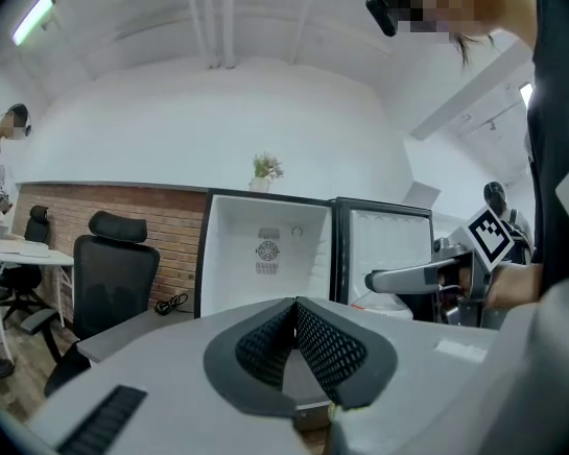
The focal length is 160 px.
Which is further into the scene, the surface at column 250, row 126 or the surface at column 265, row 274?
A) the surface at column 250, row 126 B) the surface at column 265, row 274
A)
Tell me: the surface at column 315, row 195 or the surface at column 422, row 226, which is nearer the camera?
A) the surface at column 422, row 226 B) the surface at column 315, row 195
A)
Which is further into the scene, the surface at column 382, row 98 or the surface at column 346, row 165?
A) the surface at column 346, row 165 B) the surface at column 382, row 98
B)
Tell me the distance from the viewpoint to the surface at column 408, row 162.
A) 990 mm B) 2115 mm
A)
